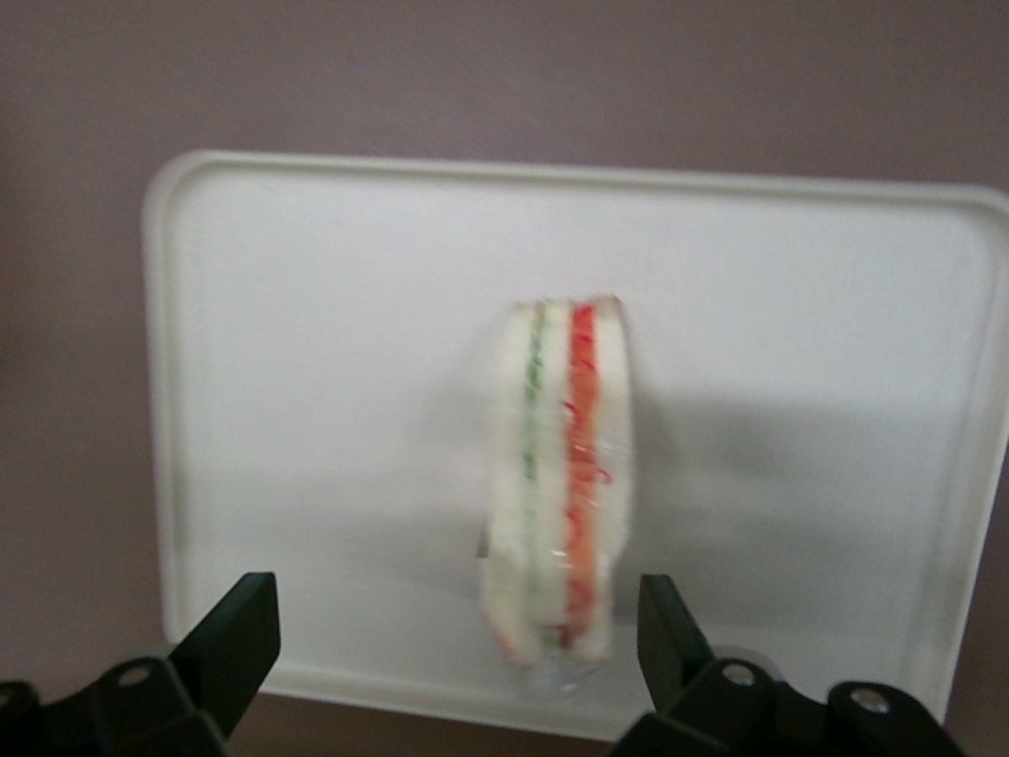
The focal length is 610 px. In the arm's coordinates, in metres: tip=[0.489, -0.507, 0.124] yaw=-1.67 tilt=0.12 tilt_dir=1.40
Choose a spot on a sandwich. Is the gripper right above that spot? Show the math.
Sandwich: at (555, 481)
Where the gripper would land: (492, 508)
Offset right in the image ≈ 0.022 m
Offset up in the image ≈ 0.010 m
Image right, in the arm's axes = (cos(yaw), sin(yaw)) = (cos(-1.67), sin(-1.67)) = (-0.099, -0.995)
Image up, in the arm's axes = (-sin(yaw), cos(yaw)) = (0.995, -0.099)
Move = offset right × image right + offset up × image up = 0.022 × (-0.099, -0.995) + 0.010 × (0.995, -0.099) = (0.008, -0.023) m
Target = tip + move = (0.489, -0.507) + (0.008, -0.023) = (0.497, -0.530) m
Distance to move = √(0.008² + (-0.023)²) = 0.024 m
Lined up (within 0.02 m)? 0.024 ≥ 0.02, so no
